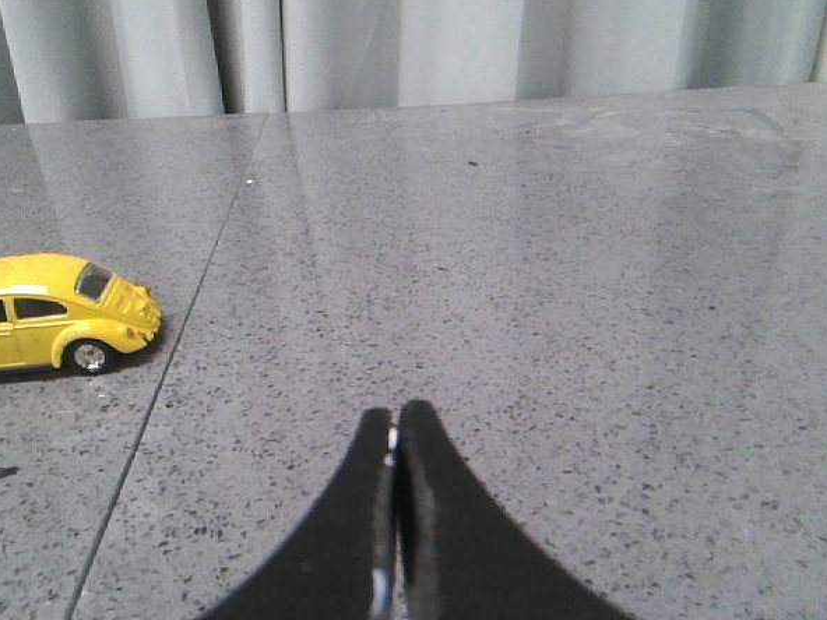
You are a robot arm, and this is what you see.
[request] Under 50 cm from my fingertips to the beetle near (45, 316)? Yes or no?
[reply] Yes.
